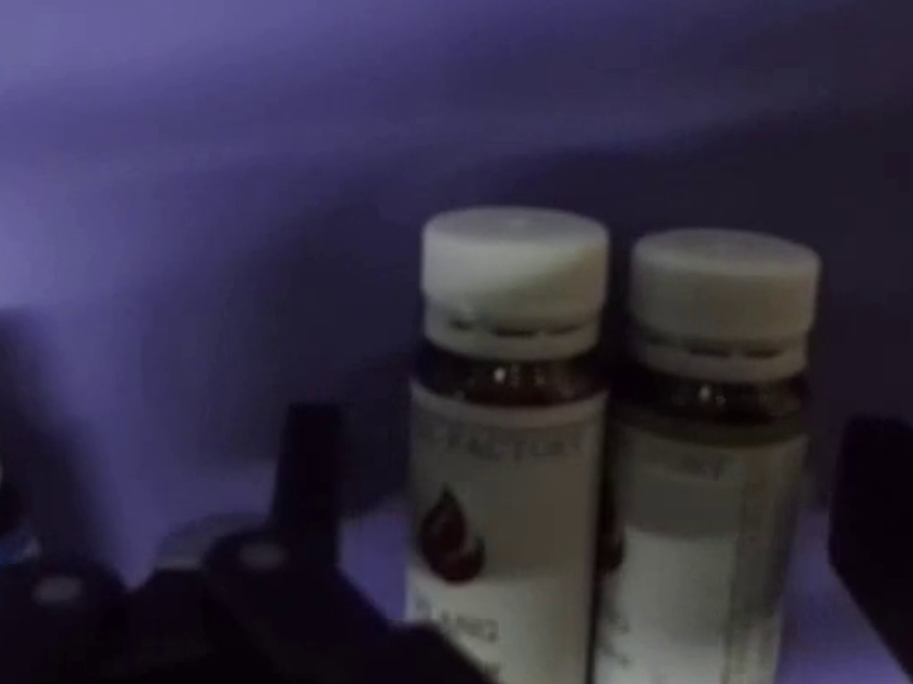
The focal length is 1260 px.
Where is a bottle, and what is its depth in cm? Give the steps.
Location: (509, 370)
Edge pixels: (411, 466), (596, 478)
Size in the image = sqrt((596 - 411)^2 + (478 - 466)^2) = 185 px
Real size: about 2.3 cm
Distance = focal length * real size / size in the image = 1260 * 2.3 / 185 = 15.7 cm
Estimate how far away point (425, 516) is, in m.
0.156
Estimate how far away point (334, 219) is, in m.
0.162
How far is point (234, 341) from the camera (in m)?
0.166
